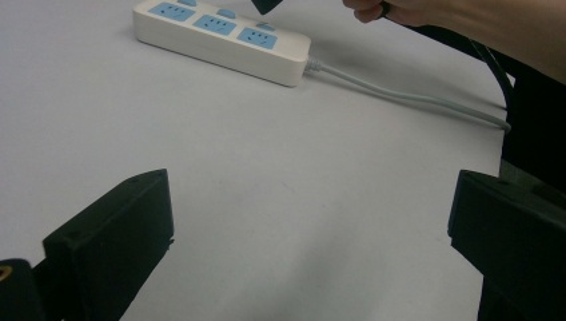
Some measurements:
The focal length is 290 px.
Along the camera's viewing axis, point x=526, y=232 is 0.065 meters out.
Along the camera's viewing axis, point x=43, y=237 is 0.138 meters out.
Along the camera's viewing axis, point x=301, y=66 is 0.270 meters out.
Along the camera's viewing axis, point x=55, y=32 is 0.253 meters out.
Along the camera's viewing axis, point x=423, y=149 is 0.266 meters out.
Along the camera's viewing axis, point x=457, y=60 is 0.461 meters out.
